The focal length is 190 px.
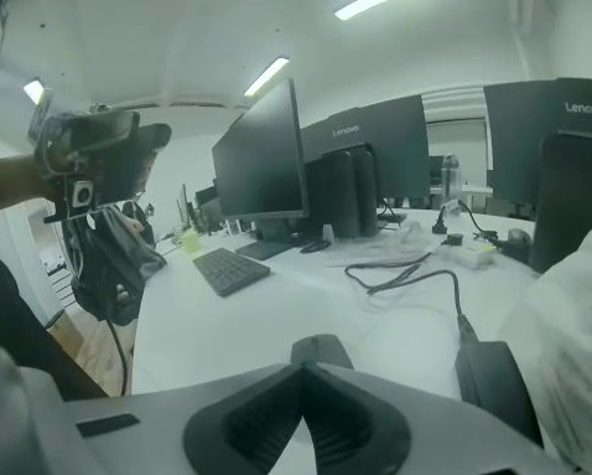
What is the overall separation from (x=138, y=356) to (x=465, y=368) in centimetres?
45.5

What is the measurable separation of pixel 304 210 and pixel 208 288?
0.303 m

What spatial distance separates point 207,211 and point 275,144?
1.502 meters

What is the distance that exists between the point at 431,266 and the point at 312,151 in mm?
632

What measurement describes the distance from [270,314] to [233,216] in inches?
21.21

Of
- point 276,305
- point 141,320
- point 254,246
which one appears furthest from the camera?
point 254,246

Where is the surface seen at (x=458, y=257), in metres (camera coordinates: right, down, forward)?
(0.331, 0.028, 0.303)

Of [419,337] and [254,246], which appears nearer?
[419,337]

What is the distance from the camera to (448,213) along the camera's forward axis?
25.59 inches

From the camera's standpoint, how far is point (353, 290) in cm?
30.6

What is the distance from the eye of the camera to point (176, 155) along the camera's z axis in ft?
11.145

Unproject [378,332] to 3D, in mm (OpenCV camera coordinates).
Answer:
(104, 117, 201)

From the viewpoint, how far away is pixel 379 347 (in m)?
0.179

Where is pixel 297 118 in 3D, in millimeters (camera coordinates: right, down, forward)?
(2, -264, 389)

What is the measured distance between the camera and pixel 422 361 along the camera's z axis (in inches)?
5.69

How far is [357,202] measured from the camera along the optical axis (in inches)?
19.54

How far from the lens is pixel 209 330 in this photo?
27.0cm

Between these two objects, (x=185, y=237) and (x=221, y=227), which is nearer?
(x=185, y=237)

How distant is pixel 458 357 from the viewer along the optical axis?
12.5 centimetres

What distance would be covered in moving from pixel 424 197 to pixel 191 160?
4267 mm

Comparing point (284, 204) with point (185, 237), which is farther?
point (185, 237)

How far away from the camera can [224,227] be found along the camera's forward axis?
1.365 meters

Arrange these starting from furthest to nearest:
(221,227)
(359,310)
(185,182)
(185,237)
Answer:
(185,182) → (221,227) → (185,237) → (359,310)
